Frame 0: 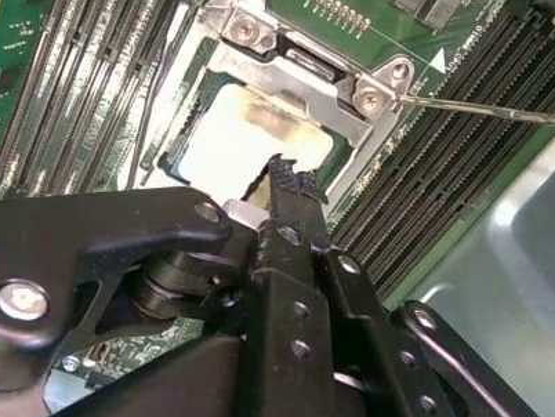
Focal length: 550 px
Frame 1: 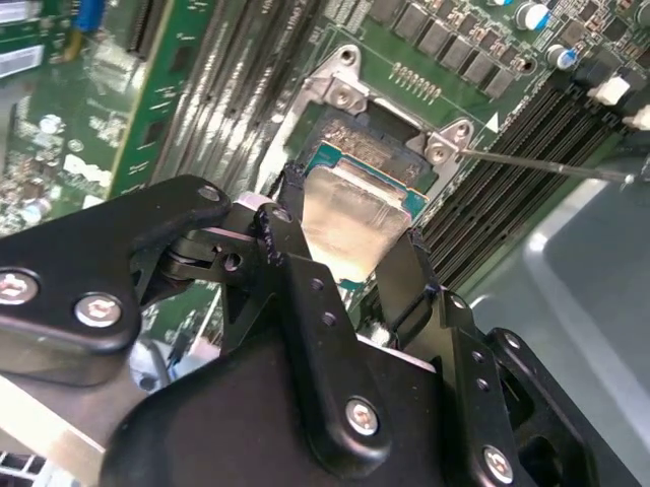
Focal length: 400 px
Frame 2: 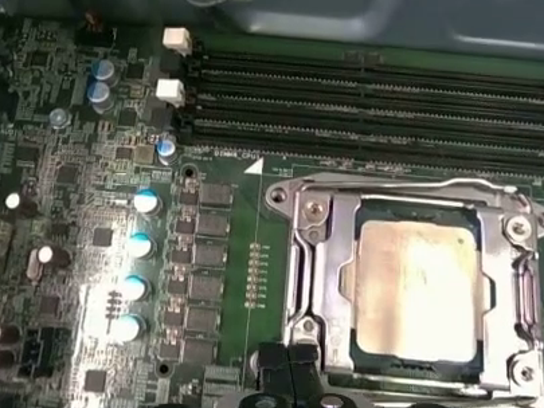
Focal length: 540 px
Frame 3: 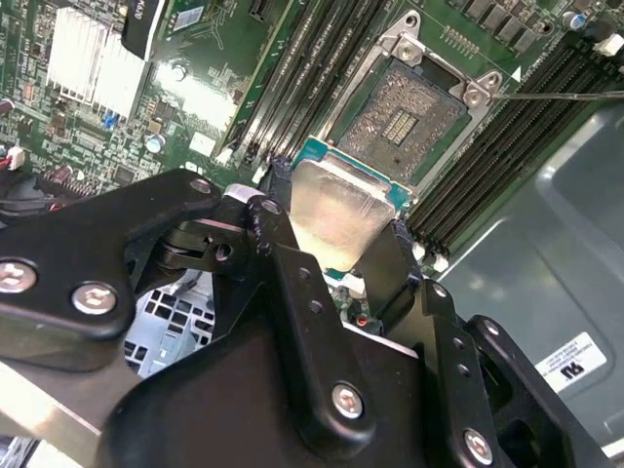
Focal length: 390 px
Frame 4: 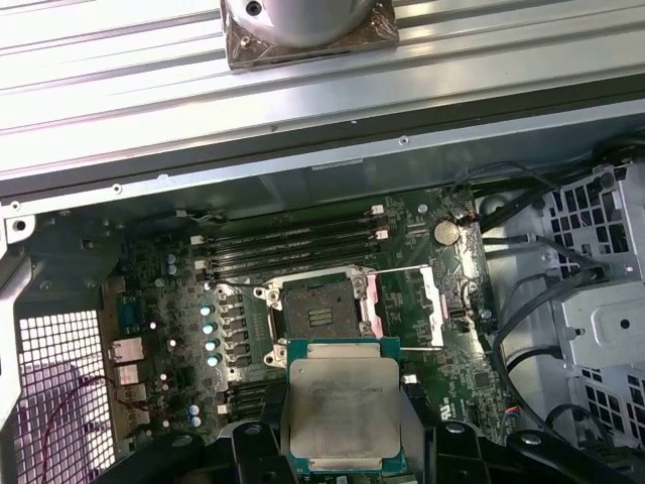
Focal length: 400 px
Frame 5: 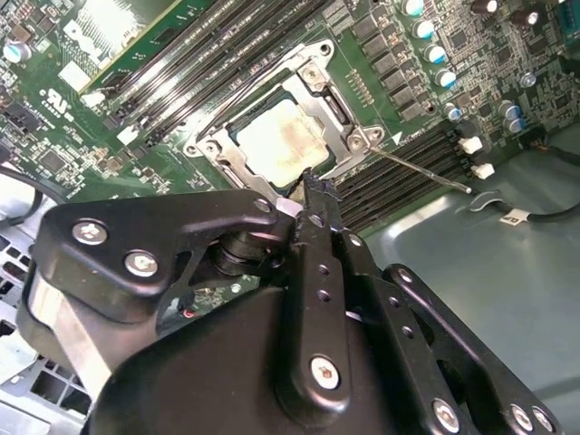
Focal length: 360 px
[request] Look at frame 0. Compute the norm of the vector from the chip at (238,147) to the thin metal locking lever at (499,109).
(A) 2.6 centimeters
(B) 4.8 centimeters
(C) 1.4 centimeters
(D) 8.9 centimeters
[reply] (D) 8.9 centimeters
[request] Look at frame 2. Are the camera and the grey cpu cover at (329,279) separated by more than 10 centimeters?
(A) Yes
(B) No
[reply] (A) Yes
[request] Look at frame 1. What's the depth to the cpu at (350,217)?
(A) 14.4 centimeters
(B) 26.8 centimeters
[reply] (A) 14.4 centimeters
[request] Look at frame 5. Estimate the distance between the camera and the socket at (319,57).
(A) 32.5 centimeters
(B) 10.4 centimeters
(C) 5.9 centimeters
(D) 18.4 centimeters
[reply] (D) 18.4 centimeters
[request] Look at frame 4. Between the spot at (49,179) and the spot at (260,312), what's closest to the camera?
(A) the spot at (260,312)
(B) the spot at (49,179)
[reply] (B) the spot at (49,179)
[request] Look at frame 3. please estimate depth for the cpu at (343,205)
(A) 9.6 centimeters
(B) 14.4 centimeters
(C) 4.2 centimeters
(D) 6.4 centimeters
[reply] (B) 14.4 centimeters
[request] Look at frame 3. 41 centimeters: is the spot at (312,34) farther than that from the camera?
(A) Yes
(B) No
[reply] (B) No
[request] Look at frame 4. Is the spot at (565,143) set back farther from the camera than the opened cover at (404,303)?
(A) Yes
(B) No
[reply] (B) No
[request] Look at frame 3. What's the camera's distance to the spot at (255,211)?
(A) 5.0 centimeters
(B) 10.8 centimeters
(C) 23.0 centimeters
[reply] (B) 10.8 centimeters
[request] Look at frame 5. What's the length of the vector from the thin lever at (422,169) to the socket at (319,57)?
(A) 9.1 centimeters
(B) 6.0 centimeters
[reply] (A) 9.1 centimeters
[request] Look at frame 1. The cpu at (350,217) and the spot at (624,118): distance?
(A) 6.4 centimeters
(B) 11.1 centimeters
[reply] (B) 11.1 centimeters
